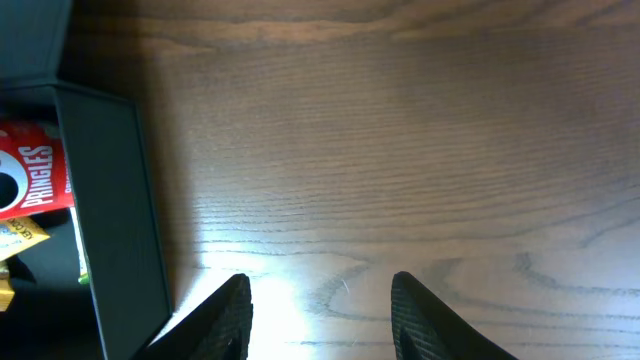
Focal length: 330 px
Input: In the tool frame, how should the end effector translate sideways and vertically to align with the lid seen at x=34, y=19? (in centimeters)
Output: 16.6 cm left and 7.7 cm up.
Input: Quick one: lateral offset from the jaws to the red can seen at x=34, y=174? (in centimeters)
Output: 17.6 cm left.
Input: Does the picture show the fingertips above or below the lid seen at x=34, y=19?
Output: Below.
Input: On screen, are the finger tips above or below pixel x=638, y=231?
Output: Below.
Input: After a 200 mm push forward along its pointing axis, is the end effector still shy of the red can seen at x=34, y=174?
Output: No.
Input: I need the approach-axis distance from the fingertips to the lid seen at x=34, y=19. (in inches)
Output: Roughly 5.4 in.
